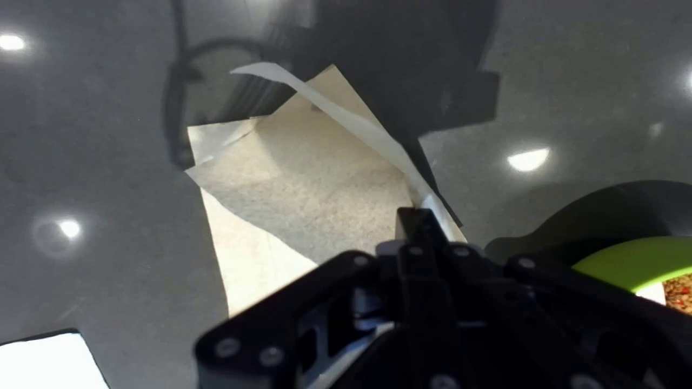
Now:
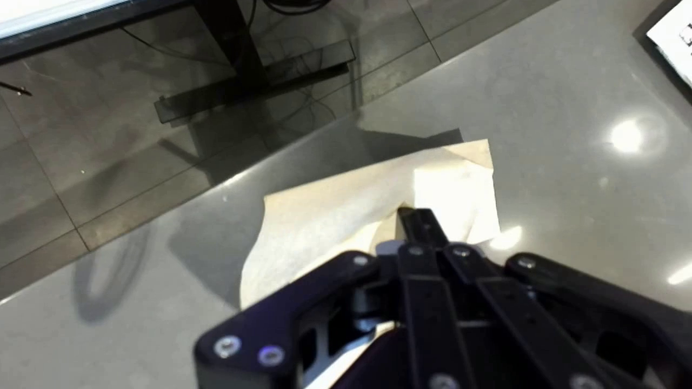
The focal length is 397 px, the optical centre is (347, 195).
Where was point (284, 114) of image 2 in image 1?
out of view
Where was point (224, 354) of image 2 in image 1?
on the gripper
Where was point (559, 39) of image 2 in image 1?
out of view
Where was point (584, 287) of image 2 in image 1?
on the gripper
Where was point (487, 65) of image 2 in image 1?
out of view
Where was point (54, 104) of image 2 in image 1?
out of view
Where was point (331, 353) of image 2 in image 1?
on the gripper
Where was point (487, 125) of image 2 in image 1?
out of view
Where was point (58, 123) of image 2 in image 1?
out of view
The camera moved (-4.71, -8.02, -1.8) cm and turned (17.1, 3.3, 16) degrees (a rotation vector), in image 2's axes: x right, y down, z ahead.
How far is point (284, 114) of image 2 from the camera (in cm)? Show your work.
Match in image 1: out of view, so can't triangulate
Estimated depth ≈ 122.1 cm
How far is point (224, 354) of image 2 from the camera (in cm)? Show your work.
Match in image 1: it moves with the camera, so can't triangulate
Estimated depth ≈ 8.3 cm
